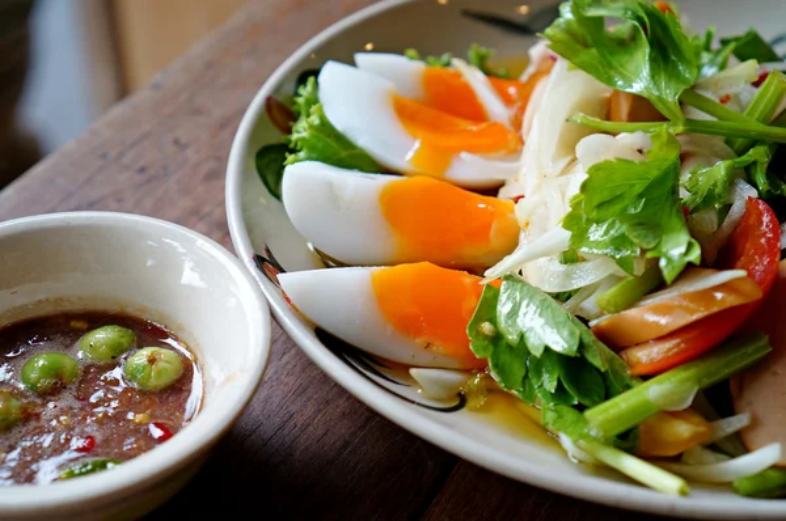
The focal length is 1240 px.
Quick check: how far is the tomato wedge at (719, 325) from the hard-boiled egg half at (397, 219)? Tell me briefly. ~7.9 cm
Tell me the distance between the camera and the white onion sliver at (729, 466). Tell me briefly. About 23.0 cm.
How much does the hard-boiled egg half at (397, 219) measure along its longest side? Tell me briefly. around 5.5 cm
